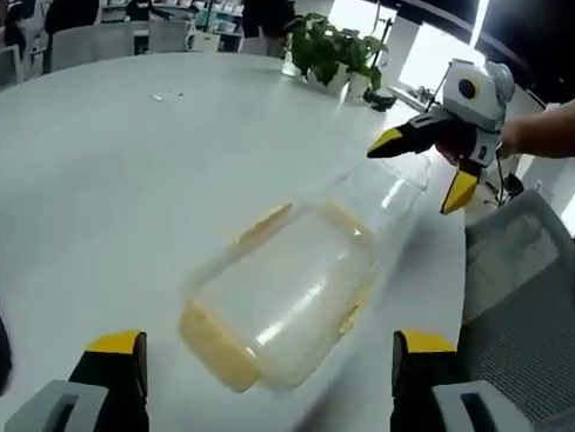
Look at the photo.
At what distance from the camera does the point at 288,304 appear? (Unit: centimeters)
18.3cm
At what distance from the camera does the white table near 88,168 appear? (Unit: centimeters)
21.7cm
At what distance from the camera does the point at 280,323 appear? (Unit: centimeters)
17.0cm
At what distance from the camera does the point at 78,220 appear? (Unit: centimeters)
16.8cm
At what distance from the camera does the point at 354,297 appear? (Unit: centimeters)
20.6cm
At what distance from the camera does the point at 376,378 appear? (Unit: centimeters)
15.2cm
